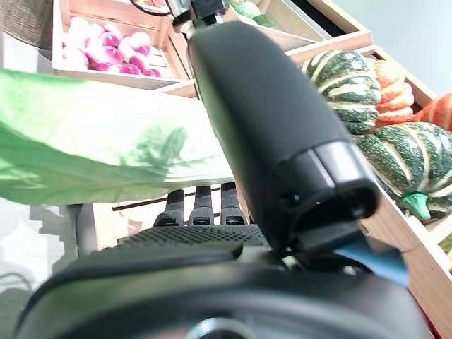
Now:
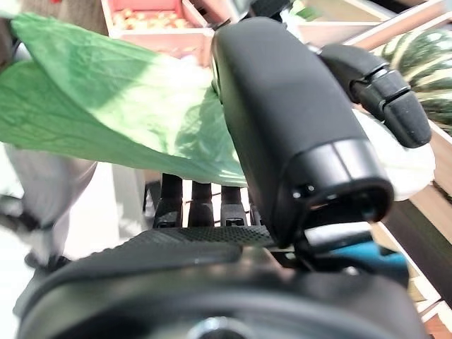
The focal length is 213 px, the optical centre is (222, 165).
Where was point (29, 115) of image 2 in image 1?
out of view
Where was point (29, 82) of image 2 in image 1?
out of view
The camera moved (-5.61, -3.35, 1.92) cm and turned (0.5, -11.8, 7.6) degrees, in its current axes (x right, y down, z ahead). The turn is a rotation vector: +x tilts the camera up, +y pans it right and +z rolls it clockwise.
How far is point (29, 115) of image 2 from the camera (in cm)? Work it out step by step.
Same point in image 1: out of view, so can't triangulate
Estimated depth ≈ 10.9 cm
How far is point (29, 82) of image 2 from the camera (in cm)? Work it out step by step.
Same point in image 1: out of view, so can't triangulate
Estimated depth ≈ 10.6 cm
